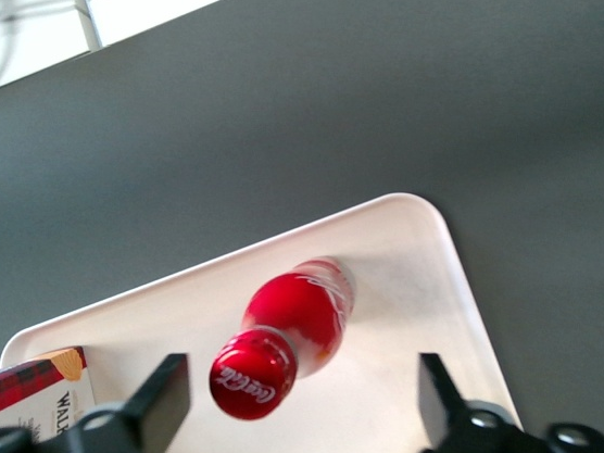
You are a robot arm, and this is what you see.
Operator: Is the bottle seen at [289, 334] nearer than 0.08 m to the camera or not?
Robot: nope
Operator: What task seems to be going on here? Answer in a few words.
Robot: Picking items from a tray
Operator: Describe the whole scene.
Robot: A pale tray with rounded corners sits on a dark grey surface, holding a red-capped Coca-Cola bottle near its middle. Part of a box with a dark red checked pattern shows at the lower left. Two black gripper fingers reach in from the bottom edge.
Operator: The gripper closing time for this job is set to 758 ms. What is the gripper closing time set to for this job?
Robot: The gripper closing time is set to 758 ms.
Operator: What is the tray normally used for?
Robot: It is used for holding or carrying items together.
